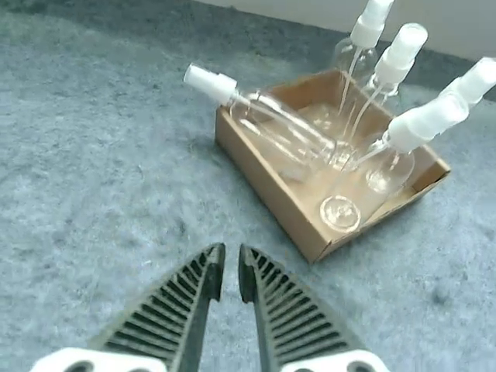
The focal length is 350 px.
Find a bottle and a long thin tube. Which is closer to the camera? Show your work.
Bottle: pixel (291, 145), depth ≈ 33.5 cm
Long thin tube: pixel (359, 49), depth ≈ 29.7 cm
Depths: 29.7 < 33.5
Closer: long thin tube
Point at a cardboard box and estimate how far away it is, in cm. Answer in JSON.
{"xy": [293, 201], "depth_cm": 25.8}
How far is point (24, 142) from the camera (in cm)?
29.5
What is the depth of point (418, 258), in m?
0.301
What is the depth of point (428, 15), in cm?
46.7
